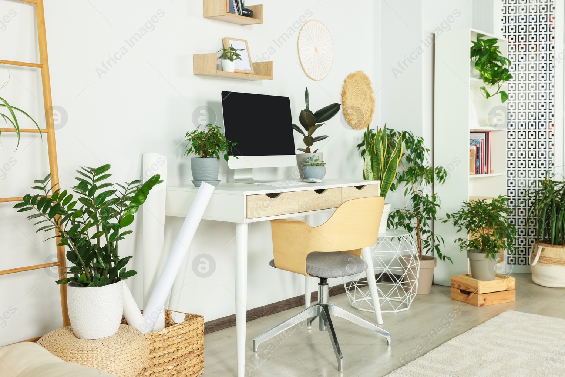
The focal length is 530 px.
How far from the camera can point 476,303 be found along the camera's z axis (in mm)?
3508

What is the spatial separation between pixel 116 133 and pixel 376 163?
1.90 m

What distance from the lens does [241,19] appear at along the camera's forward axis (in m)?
2.93

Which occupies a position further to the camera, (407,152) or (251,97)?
(407,152)

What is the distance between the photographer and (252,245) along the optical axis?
330cm

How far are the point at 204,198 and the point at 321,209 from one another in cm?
71

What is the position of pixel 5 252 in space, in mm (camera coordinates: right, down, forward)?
(-1139, 264, 2155)

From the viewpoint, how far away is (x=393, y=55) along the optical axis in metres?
4.15

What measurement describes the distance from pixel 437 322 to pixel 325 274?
102cm

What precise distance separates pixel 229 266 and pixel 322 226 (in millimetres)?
865

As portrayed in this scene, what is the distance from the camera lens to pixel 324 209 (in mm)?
2831

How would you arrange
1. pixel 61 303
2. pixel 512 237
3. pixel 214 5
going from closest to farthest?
pixel 61 303 → pixel 214 5 → pixel 512 237

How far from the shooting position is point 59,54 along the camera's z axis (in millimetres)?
2307

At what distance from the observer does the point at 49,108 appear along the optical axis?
220 cm

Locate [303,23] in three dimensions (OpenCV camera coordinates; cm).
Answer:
(15, -112, 358)

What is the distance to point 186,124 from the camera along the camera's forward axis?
288 cm

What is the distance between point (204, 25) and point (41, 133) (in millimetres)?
1131

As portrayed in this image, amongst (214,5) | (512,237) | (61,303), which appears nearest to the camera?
(61,303)

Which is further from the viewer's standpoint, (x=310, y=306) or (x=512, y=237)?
(x=512, y=237)

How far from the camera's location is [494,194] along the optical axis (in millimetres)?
4456

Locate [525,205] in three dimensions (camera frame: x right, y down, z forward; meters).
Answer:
(2.06, 0.14, 4.47)

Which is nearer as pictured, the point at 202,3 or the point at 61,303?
the point at 61,303

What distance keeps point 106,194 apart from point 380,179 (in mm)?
2191
